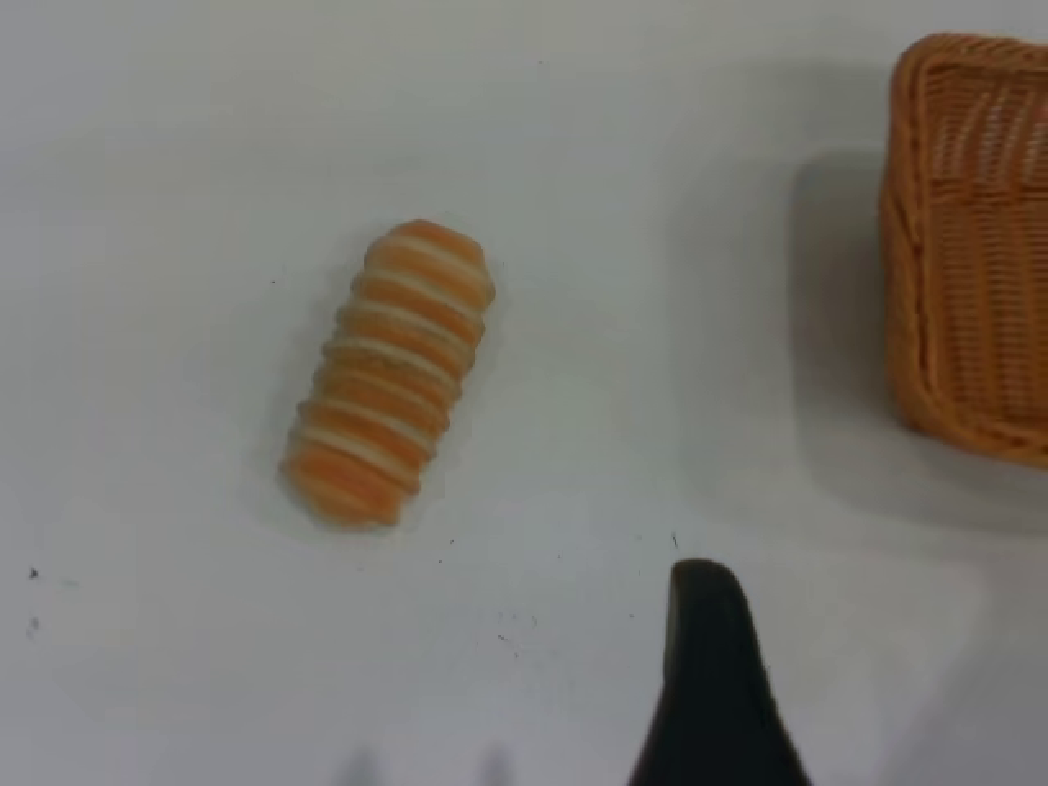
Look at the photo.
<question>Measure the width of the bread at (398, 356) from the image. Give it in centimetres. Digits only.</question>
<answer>6.0</answer>
